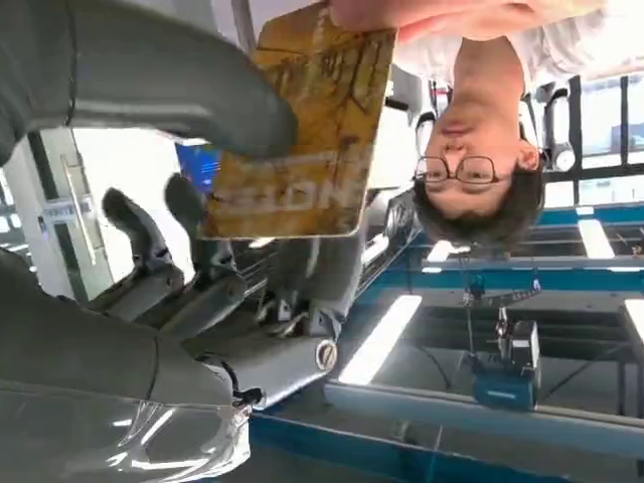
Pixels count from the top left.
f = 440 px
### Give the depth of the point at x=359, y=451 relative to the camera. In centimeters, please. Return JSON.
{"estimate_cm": 211.1}

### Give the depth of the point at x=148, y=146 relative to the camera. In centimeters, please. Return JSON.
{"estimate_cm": 347.1}

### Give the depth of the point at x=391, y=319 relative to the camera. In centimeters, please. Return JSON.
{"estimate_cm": 357.2}

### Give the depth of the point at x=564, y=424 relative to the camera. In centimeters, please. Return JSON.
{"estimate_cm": 208.1}

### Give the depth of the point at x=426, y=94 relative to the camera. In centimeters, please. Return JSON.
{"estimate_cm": 179.3}

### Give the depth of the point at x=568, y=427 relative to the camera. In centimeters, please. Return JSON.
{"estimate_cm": 207.5}

